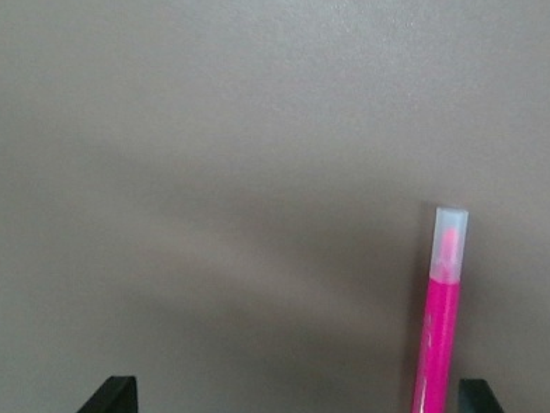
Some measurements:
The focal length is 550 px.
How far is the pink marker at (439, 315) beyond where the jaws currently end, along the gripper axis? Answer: Around 0.10 m to go.
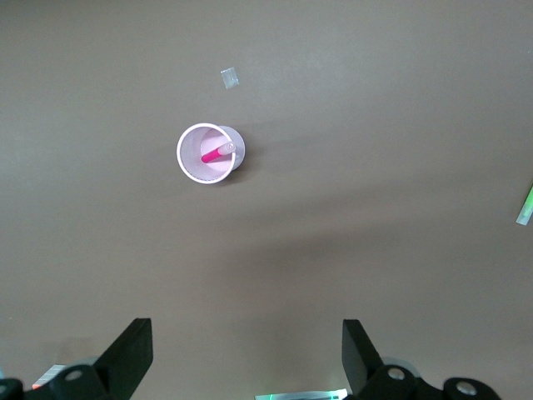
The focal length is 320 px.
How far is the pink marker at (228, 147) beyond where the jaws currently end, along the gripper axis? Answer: Around 0.31 m to go.
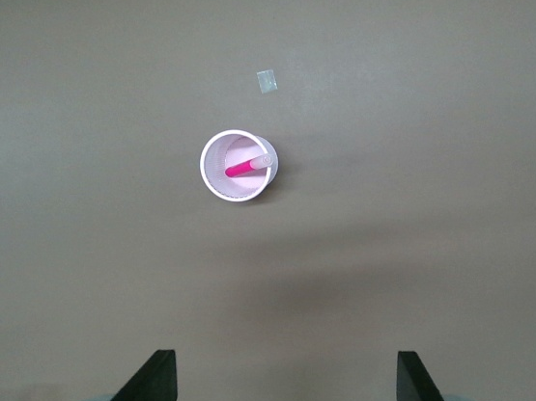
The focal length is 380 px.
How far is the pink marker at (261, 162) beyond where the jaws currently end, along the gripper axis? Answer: Around 0.31 m to go.
